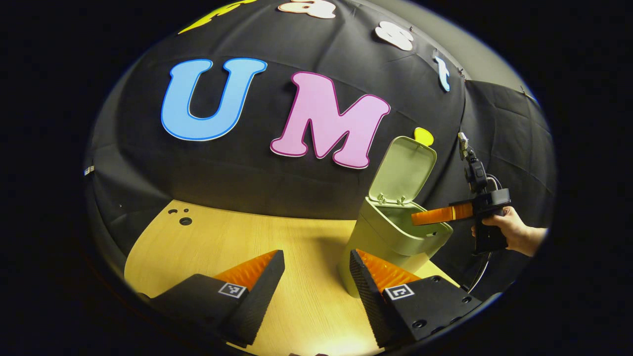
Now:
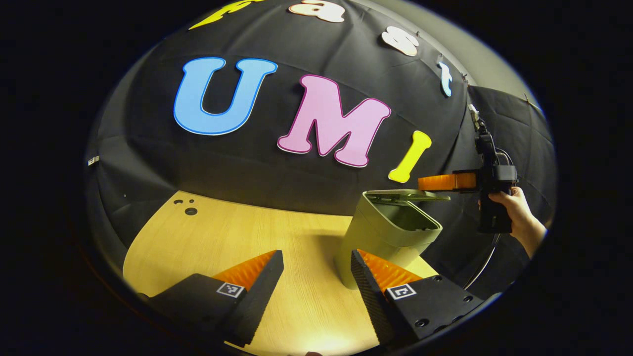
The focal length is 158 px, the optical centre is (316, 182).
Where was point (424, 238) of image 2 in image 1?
[433, 242]
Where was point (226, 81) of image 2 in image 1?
[214, 83]
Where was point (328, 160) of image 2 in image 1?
[326, 163]
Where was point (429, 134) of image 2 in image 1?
[431, 130]
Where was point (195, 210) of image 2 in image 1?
[189, 220]
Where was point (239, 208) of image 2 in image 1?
[235, 216]
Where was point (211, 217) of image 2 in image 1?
[207, 226]
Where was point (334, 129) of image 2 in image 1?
[330, 129]
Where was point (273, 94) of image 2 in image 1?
[264, 94]
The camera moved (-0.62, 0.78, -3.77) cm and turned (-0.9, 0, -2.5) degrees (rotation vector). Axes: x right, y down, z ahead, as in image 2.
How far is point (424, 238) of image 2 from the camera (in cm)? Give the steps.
In image 1: (433, 242)
Lens distortion: too large to triangulate
Depth by eye ≈ 27.0 cm
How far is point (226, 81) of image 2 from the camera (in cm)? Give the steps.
In image 1: (214, 83)
Lens distortion: too large to triangulate
Depth by eye ≈ 33.8 cm
